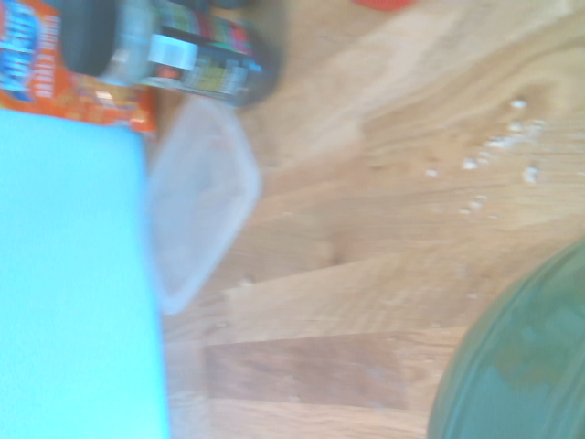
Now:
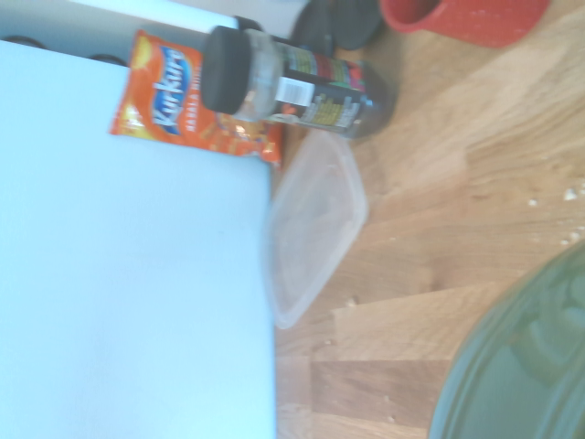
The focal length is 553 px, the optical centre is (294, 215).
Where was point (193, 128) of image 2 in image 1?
[48, 93]
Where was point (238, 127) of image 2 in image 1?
[100, 93]
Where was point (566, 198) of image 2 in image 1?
[464, 167]
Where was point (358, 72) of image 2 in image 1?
[242, 33]
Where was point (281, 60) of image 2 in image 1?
[153, 15]
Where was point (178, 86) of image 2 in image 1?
[27, 45]
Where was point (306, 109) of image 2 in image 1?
[187, 72]
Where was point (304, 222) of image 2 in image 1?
[188, 198]
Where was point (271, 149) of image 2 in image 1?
[144, 118]
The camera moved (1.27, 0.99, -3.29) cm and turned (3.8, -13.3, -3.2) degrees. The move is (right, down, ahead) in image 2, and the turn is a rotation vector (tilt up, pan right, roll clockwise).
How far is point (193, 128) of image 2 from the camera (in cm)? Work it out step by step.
In image 1: (48, 93)
Lens distortion: small
With the camera's turn undone = (48, 93) rotated by (-3.8, 13.3, 3.2) degrees = (197, 129)
Parallax in x = 197 - 193 = 4 px, too small to triangulate
Depth by eye ≈ 62.0 cm
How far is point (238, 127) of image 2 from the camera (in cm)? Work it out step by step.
In image 1: (100, 93)
Lens distortion: small
With the camera's turn undone = (100, 93) rotated by (-3.8, 13.3, 3.2) degrees = (243, 130)
Parallax in x = 243 - 238 = 5 px, too small to triangulate
Depth by eye ≈ 63.3 cm
